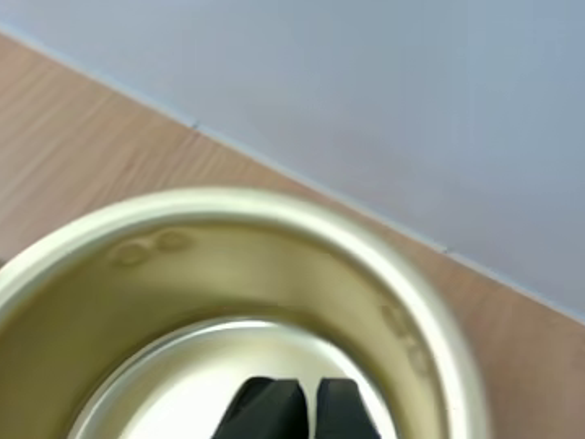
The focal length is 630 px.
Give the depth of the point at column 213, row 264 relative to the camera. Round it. Somewhere near 20 centimeters.
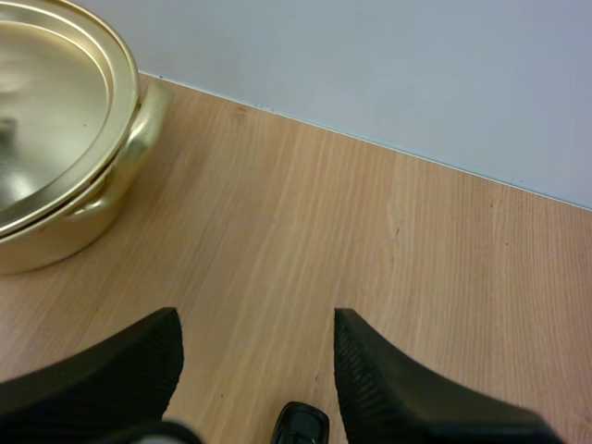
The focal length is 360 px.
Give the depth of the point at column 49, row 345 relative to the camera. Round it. Somewhere near 20 centimeters.
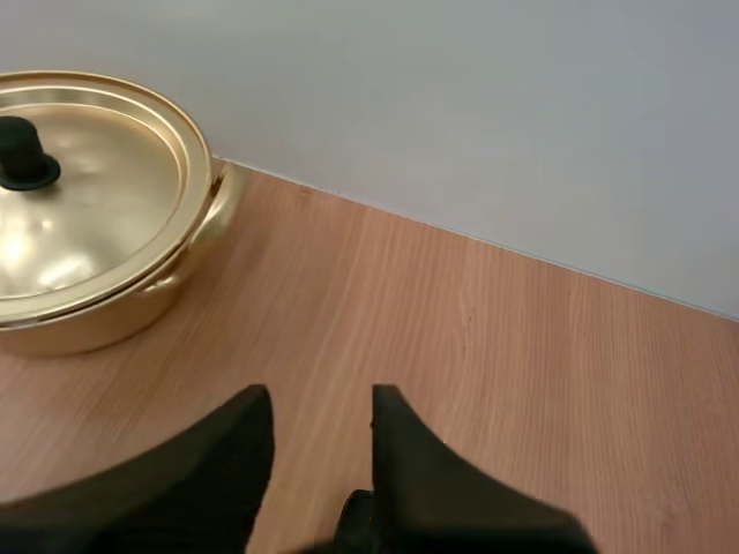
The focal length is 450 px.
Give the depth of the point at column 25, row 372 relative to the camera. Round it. Somewhere near 24 centimeters.
